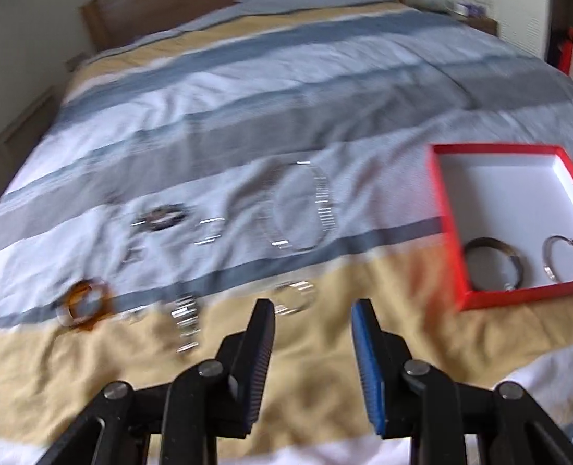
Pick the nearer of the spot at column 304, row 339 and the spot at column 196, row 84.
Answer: The spot at column 304, row 339.
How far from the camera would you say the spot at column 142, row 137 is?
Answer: 638 millimeters.
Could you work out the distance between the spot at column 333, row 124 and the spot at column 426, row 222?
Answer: 245 millimeters.
